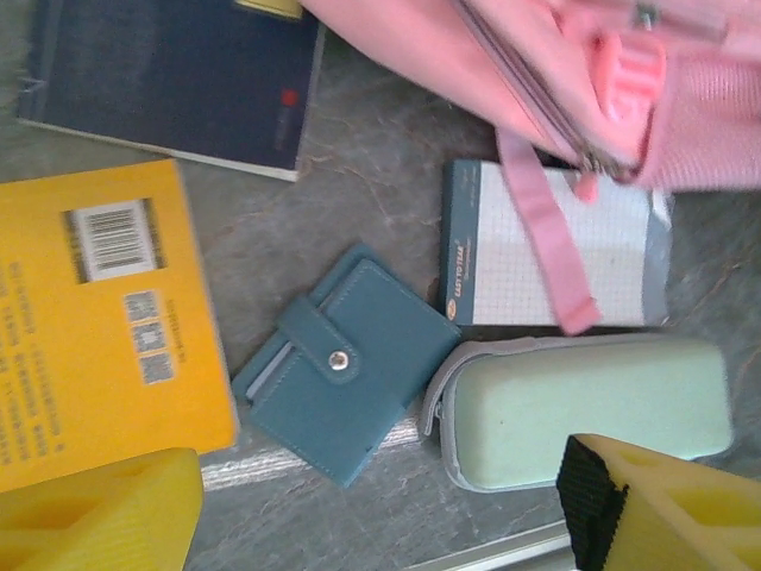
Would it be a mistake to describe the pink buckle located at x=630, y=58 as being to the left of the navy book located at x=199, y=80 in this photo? yes
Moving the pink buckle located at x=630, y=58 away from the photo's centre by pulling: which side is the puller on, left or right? right
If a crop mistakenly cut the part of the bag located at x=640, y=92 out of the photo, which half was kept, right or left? left
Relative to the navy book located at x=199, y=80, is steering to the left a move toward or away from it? toward
